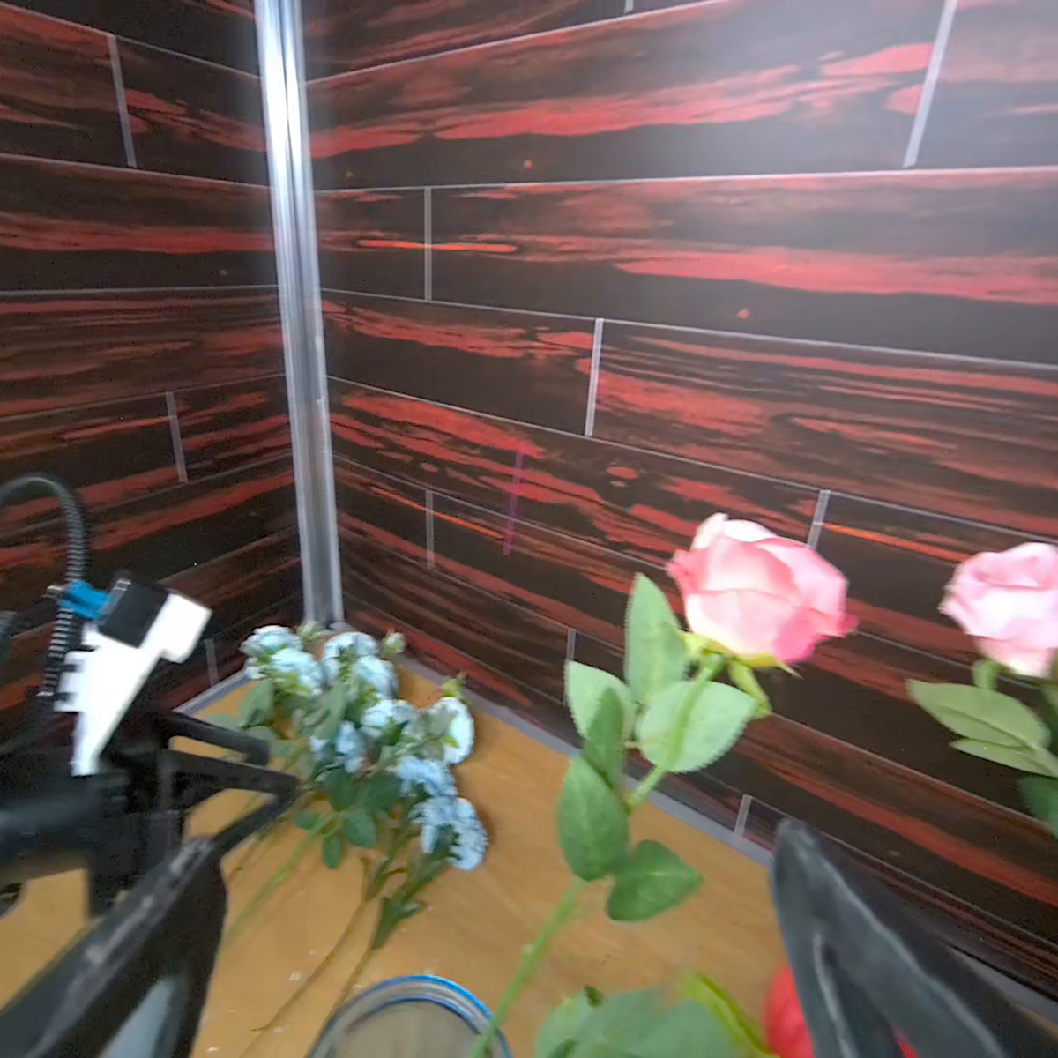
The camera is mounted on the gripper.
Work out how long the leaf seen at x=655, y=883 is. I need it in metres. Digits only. 0.037
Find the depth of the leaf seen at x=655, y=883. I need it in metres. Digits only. 0.252
